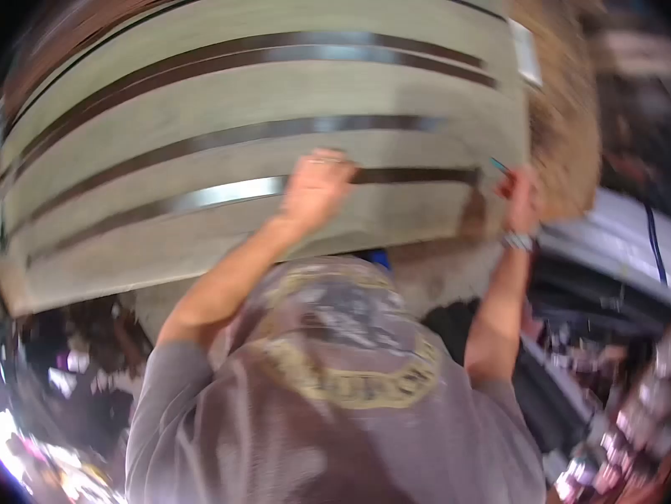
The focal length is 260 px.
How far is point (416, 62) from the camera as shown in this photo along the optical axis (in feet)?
1.290

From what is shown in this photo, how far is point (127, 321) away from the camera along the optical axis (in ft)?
4.234

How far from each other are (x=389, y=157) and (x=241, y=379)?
0.403m

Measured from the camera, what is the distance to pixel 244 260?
0.362 m

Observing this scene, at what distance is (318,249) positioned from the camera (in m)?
0.503

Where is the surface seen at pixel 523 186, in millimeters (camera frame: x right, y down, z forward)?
(295, -106, 318)

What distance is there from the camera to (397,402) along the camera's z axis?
0.172m

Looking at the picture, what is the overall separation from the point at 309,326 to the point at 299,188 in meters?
0.231

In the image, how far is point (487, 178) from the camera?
0.473 metres

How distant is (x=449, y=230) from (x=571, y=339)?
2640mm

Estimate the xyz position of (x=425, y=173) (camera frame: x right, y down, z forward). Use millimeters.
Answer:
(169, -150, 454)

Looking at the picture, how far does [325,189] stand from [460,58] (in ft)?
1.456

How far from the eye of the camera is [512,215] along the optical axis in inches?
13.39

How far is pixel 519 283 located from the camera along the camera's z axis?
13.18 inches

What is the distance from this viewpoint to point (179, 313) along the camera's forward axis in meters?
0.293

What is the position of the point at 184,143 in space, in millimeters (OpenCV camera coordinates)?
(-276, -199, 381)

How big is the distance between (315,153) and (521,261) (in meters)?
0.374
